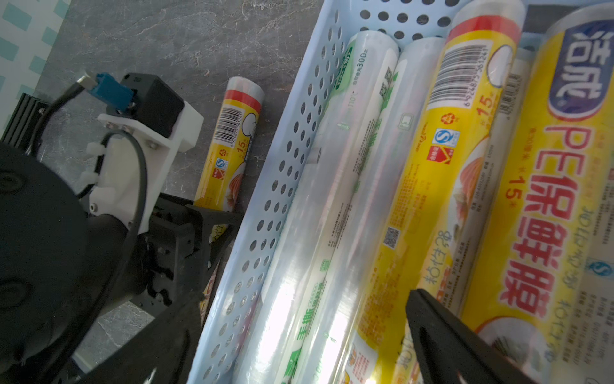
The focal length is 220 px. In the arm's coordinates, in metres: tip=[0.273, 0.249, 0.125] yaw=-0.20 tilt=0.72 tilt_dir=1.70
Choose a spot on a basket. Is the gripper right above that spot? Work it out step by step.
Basket: pixel (282, 166)
Spot straight below the gripper: (330, 277)
Offset right in the picture ~ -0.031 m
Offset up in the picture ~ 0.078 m
Picture right, in the arm's axes = (cos(yaw), sin(yaw)) = (cos(-0.20), sin(-0.20)) = (0.980, -0.199)
Picture up, in the arm's axes = (-sin(yaw), cos(yaw)) = (0.199, 0.980)
Move = offset right * picture right + offset up * picture up = -0.031 * (0.980, -0.199) + 0.078 * (0.199, 0.980) = (-0.015, 0.083) m
New position = tip + move = (0.273, 0.249) + (-0.015, 0.083) = (0.258, 0.332) m
Distance to move = sqrt((-0.015)**2 + 0.083**2) = 0.084 m
Lined up (within 0.02 m)? 0.084 >= 0.02, so no
